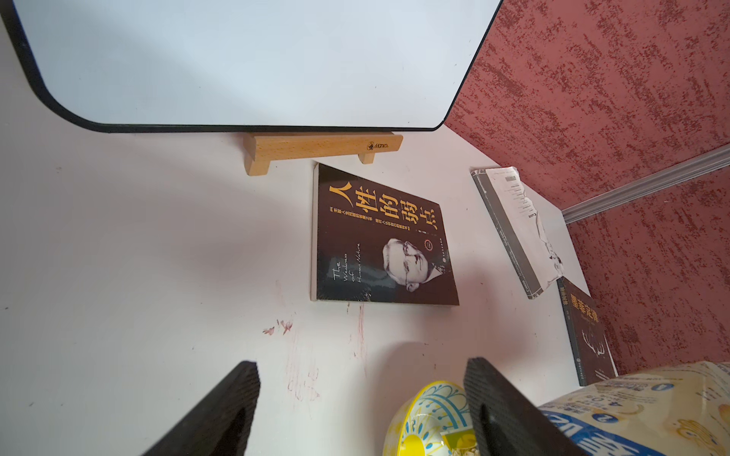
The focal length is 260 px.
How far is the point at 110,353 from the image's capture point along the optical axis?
0.535ft

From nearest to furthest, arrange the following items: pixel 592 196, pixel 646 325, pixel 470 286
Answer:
pixel 470 286 < pixel 646 325 < pixel 592 196

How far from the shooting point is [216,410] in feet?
0.230

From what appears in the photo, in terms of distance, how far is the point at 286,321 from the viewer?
0.229 metres

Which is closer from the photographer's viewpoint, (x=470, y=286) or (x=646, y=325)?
(x=470, y=286)

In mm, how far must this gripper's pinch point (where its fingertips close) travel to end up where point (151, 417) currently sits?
164

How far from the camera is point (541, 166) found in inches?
26.20

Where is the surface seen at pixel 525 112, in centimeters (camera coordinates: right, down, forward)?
(34.2, -22.2, 53.7)

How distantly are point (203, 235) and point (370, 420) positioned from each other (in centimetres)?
21.7

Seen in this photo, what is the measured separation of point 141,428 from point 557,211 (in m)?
0.956

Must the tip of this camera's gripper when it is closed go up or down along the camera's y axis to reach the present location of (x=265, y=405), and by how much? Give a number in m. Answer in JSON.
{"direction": "down", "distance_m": 0.080}

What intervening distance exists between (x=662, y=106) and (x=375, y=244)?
2.168 feet

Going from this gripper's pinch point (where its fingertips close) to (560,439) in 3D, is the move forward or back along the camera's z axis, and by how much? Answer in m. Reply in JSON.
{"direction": "back", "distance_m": 0.036}

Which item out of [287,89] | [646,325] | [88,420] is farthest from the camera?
[646,325]

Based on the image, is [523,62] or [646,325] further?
[646,325]

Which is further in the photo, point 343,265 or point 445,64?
point 445,64

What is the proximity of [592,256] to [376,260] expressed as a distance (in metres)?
0.801

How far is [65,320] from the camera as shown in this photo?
0.517 feet

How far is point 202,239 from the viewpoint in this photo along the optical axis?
0.214 m

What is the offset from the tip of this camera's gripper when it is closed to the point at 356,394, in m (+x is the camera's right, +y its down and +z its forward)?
(-0.006, 0.098, 0.145)

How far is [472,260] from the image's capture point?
1.391ft

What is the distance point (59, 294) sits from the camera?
16.0 centimetres

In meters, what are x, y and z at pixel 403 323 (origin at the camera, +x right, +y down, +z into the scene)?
(0.048, 0.107, 0.299)

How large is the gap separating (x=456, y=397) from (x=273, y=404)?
168 millimetres

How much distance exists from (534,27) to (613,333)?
0.723 metres

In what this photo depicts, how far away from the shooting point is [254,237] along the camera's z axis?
0.239m

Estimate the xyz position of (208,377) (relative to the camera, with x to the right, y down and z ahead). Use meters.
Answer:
(-0.111, 0.103, 0.185)
